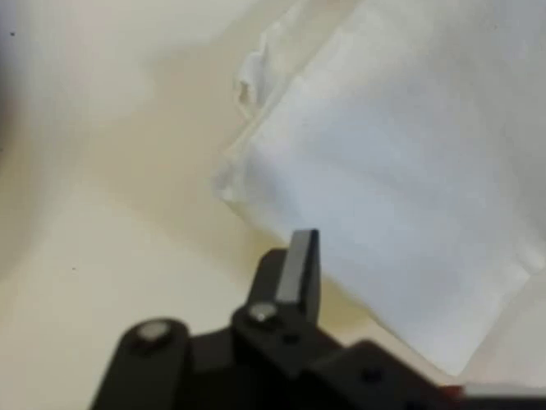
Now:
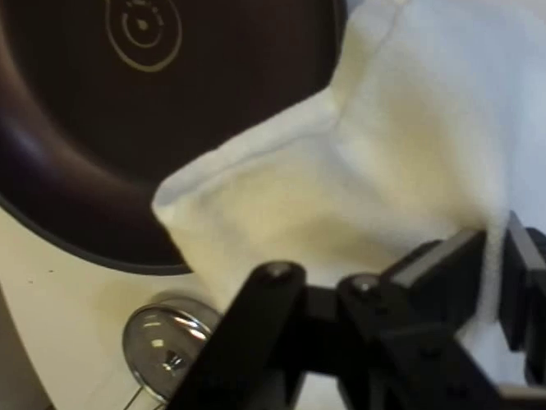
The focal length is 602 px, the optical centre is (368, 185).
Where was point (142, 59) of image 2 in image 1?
out of view
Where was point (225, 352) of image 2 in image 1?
on the gripper
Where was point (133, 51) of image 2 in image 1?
out of view
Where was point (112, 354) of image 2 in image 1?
out of view
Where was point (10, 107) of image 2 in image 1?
out of view
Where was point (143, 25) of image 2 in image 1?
out of view
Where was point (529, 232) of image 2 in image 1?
on the gripper
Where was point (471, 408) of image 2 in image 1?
on the gripper
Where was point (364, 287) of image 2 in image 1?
on the gripper
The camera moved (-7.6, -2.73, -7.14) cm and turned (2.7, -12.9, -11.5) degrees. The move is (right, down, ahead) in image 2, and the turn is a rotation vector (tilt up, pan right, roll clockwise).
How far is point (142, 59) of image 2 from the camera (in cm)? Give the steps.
Match in image 1: out of view, so can't triangulate
Depth ≈ 40.3 cm
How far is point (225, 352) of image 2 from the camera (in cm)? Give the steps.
Match in image 1: it moves with the camera, so can't triangulate
Depth ≈ 10.3 cm
